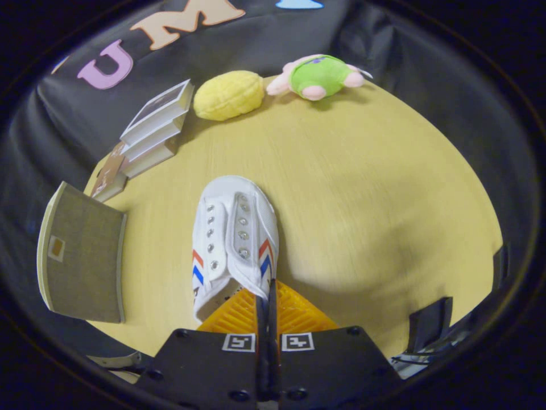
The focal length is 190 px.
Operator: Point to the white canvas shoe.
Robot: [232, 239]
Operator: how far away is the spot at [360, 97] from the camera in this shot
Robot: 29.9 centimetres
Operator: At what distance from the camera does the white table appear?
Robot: no white table in view
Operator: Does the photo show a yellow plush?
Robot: yes
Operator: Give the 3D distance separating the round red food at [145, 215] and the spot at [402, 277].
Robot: no round red food in this image
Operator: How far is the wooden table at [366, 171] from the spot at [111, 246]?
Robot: 46.2 centimetres
